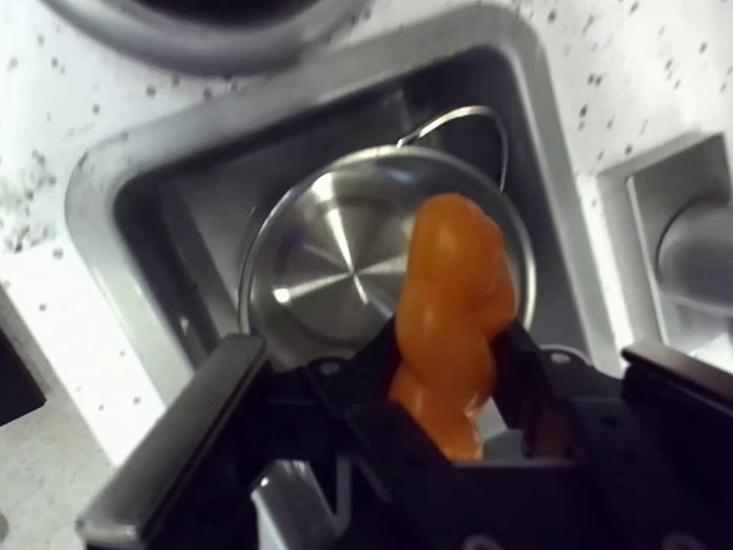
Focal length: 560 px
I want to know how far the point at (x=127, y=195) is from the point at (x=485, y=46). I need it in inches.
5.5 inches
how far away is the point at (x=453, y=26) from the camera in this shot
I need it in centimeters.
20.4 centimeters
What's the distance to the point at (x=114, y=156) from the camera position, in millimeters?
179 millimeters
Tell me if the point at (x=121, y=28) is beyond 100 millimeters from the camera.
yes
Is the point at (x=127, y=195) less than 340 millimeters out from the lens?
yes
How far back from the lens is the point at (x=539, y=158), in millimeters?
224 millimeters
